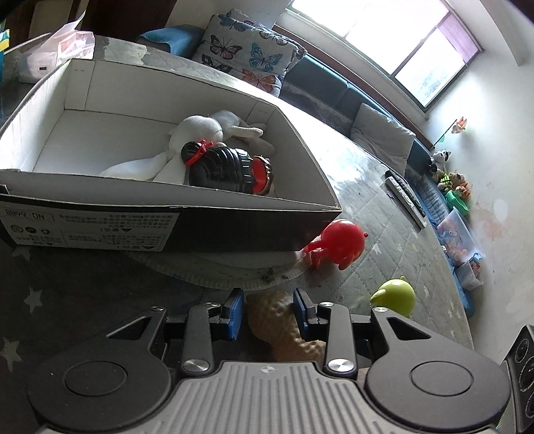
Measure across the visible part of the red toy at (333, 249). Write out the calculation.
True size ≈ 6.2 cm
Edges: (315, 267), (358, 226)
Apparent size = √((358 - 315)² + (267 - 226)²) = 59 px
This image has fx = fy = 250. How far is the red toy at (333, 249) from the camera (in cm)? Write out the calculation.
Depth = focal length × true size / apparent size = 250 × 6.2 / 59 = 26.3 cm
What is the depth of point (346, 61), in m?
1.946
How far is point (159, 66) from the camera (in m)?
0.362
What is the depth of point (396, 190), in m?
0.554
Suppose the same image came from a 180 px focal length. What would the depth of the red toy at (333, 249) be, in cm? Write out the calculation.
Depth = focal length × true size / apparent size = 180 × 6.2 / 59 = 18.9 cm
